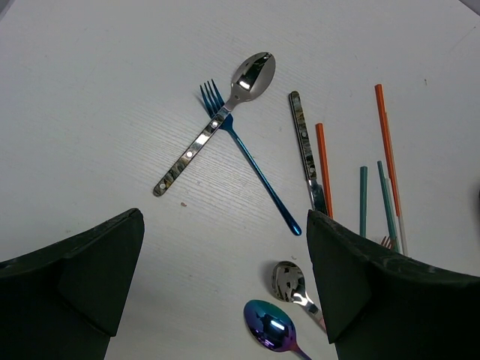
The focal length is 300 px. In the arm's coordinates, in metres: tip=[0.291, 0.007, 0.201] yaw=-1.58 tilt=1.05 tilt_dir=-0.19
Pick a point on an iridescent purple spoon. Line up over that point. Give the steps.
Iridescent purple spoon: at (271, 325)
Going straight down, the gripper lands at: (179, 220)
Offset right in the image ≈ 0.106 m
Offset up in the image ≈ -0.118 m
Image right, in the arm's axes = (cos(yaw), sin(yaw)) = (cos(-1.58), sin(-1.58)) = (-0.009, -1.000)
Image up, in the arm's axes = (-sin(yaw), cos(yaw)) = (1.000, -0.009)
Move = offset right × image right + offset up × image up = 0.106 × (-0.009, -1.000) + (-0.118) × (1.000, -0.009) = (-0.119, -0.105) m
Target = tip + move = (0.291, 0.007) + (-0.119, -0.105) = (0.172, -0.098) m
Distance to move = √((-0.119)² + (-0.105)²) = 0.159 m
Lined up to begin with (within 0.02 m)? 0.159 ≥ 0.02, so no
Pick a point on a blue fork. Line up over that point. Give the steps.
Blue fork: at (214, 101)
Going straight down, the gripper lands at: (179, 220)
Offset right in the image ≈ 0.036 m
Offset up in the image ≈ 0.141 m
Image right, in the arm's axes = (cos(yaw), sin(yaw)) = (cos(-1.58), sin(-1.58)) = (-0.009, -1.000)
Image up, in the arm's axes = (-sin(yaw), cos(yaw)) = (1.000, -0.009)
Move = offset right × image right + offset up × image up = 0.036 × (-0.009, -1.000) + 0.141 × (1.000, -0.009) = (0.141, -0.037) m
Target = tip + move = (0.291, 0.007) + (0.141, -0.037) = (0.432, -0.030) m
Distance to move = √(0.141² + (-0.037)²) = 0.146 m
Lined up to begin with (within 0.02 m)? 0.146 ≥ 0.02, so no
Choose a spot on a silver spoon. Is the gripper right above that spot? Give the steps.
Silver spoon: at (287, 277)
Going straight down, the gripper lands at: (179, 220)
Offset right in the image ≈ 0.121 m
Offset up in the image ≈ -0.063 m
Image right, in the arm's axes = (cos(yaw), sin(yaw)) = (cos(-1.58), sin(-1.58)) = (-0.009, -1.000)
Image up, in the arm's axes = (-sin(yaw), cos(yaw)) = (1.000, -0.009)
Move = offset right × image right + offset up × image up = 0.121 × (-0.009, -1.000) + (-0.063) × (1.000, -0.009) = (-0.064, -0.120) m
Target = tip + move = (0.291, 0.007) + (-0.064, -0.120) = (0.227, -0.113) m
Distance to move = √((-0.064)² + (-0.120)²) = 0.136 m
Lined up (within 0.02 m)? 0.136 ≥ 0.02, so no
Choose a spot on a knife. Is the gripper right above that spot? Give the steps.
Knife: at (317, 196)
Going straight down, the gripper lands at: (179, 220)
Offset right in the image ≈ 0.173 m
Offset up in the image ≈ 0.032 m
Image right, in the arm's axes = (cos(yaw), sin(yaw)) = (cos(-1.58), sin(-1.58)) = (-0.009, -1.000)
Image up, in the arm's axes = (-sin(yaw), cos(yaw)) = (1.000, -0.009)
Move = offset right × image right + offset up × image up = 0.173 × (-0.009, -1.000) + 0.032 × (1.000, -0.009) = (0.030, -0.173) m
Target = tip + move = (0.291, 0.007) + (0.030, -0.173) = (0.321, -0.166) m
Distance to move = √(0.030² + (-0.173)²) = 0.176 m
Lined up (within 0.02 m)? 0.176 ≥ 0.02, so no
